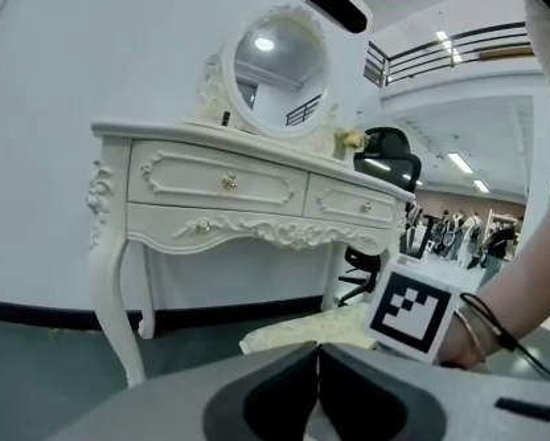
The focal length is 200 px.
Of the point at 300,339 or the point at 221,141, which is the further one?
the point at 221,141

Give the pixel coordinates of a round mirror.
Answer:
(276, 61)

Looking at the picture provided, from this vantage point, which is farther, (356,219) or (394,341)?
(356,219)

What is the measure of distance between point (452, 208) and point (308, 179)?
6.711 m

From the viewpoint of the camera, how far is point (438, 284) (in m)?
0.110

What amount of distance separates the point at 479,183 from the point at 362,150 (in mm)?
6067

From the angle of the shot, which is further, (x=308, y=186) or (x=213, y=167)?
(x=308, y=186)

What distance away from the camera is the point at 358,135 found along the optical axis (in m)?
0.924

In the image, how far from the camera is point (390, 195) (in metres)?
0.598

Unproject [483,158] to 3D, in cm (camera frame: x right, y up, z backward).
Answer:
(450.3, 158.8, -287.1)

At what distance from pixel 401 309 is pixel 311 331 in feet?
0.819

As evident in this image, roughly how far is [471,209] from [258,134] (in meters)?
6.906

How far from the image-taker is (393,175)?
92.6cm

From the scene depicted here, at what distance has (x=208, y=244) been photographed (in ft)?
1.408

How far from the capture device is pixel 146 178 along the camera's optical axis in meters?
0.362

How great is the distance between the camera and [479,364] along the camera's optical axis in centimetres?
9.0

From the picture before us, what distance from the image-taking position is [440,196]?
15.826 ft

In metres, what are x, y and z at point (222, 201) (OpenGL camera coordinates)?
(-0.111, 0.040, -0.429)
